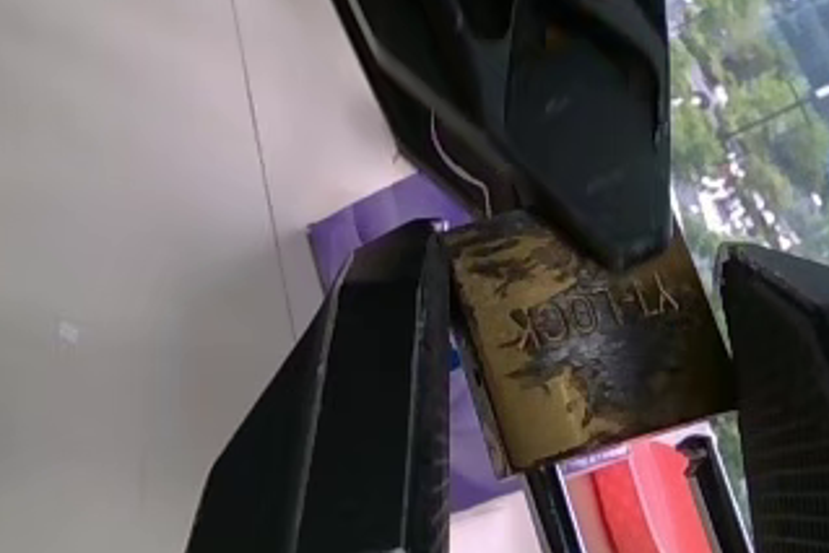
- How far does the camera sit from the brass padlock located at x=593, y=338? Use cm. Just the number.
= 9.6
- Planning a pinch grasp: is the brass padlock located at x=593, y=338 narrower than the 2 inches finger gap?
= Yes
